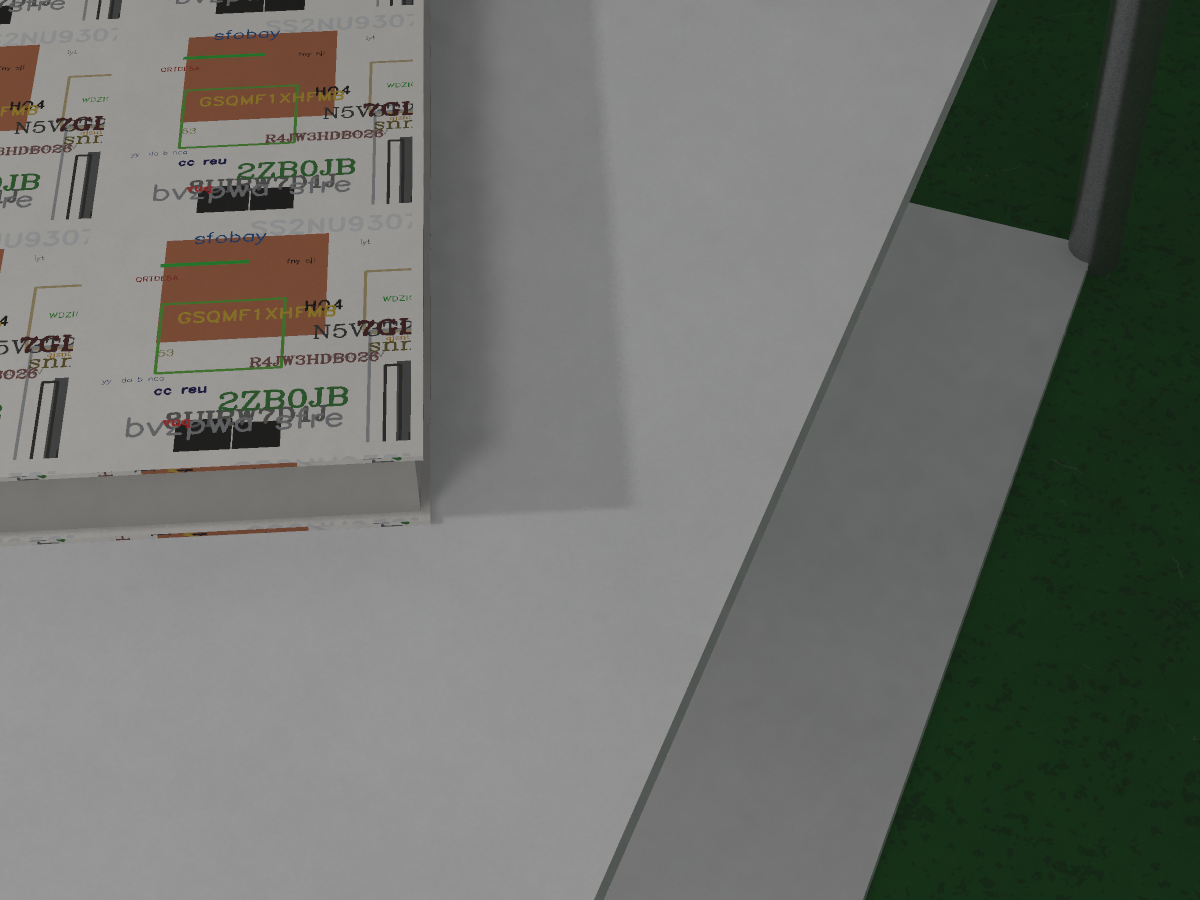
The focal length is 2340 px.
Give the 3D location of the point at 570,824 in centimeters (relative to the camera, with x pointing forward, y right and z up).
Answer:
(33.4, -0.4, -5.3)

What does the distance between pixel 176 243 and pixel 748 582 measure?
1.268ft

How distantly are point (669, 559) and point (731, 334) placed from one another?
0.050m

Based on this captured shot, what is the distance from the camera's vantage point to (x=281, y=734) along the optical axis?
346 millimetres

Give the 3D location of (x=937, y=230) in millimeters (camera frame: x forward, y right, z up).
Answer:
(860, 124, 81)

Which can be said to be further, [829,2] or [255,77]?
[829,2]

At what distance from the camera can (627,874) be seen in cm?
68.1

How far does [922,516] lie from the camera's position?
76.9 cm

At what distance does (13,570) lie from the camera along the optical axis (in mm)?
368

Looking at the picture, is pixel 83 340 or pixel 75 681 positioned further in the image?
pixel 83 340

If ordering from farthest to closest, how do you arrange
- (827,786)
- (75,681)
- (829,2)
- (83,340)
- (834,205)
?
1. (827,786)
2. (829,2)
3. (834,205)
4. (83,340)
5. (75,681)

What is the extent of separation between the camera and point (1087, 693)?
0.727 m

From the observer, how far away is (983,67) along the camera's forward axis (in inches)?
36.62

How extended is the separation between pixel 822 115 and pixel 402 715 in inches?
6.00

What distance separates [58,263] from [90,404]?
3.4cm

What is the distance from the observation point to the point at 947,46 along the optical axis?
1.473 feet

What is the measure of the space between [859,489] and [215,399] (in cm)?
43.5

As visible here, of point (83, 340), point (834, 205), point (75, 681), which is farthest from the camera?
point (834, 205)

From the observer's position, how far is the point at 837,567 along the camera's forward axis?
0.756m

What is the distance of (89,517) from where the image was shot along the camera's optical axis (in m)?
0.370

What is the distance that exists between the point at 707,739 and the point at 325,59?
0.339 m

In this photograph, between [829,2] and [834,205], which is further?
[829,2]

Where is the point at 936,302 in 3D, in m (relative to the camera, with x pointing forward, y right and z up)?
(0.835, 0.120, 0.053)
